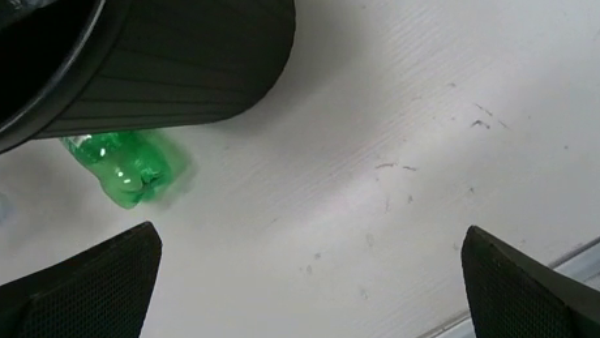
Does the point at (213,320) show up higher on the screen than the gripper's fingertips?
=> no
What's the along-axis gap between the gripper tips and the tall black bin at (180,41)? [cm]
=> 14.2
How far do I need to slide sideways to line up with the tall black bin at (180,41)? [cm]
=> left 7.3
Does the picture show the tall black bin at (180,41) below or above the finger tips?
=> above
